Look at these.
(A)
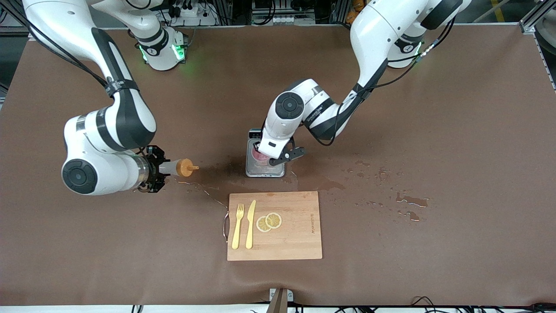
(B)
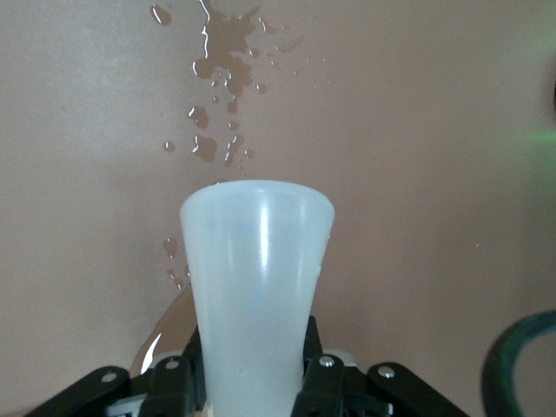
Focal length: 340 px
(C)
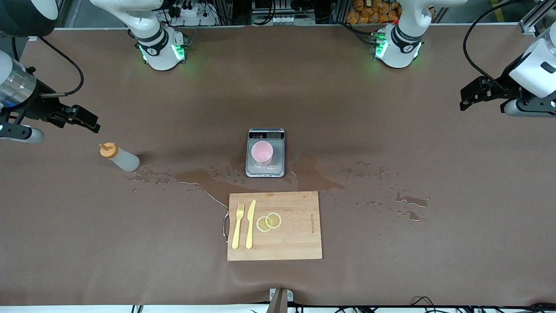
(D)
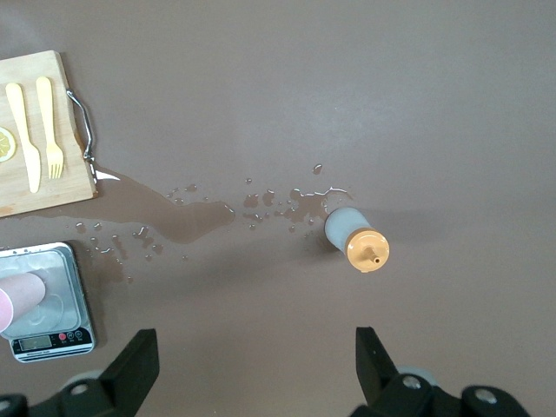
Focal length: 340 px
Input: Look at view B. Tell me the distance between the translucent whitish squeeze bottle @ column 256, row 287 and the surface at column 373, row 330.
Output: Estimated: 14.6 in.
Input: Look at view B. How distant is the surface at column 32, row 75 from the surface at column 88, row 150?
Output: 2.8 in or so.
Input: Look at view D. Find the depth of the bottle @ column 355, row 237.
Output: Roughly 16.4 in.
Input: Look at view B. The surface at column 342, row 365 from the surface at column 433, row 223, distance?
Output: Around 15.0 in, point to point.
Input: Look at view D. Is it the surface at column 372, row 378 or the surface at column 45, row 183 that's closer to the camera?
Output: The closer one is the surface at column 372, row 378.
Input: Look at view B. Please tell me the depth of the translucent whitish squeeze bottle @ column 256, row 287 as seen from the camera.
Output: 4.6 in.
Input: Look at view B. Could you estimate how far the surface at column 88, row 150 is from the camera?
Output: Maybe 11.7 in.
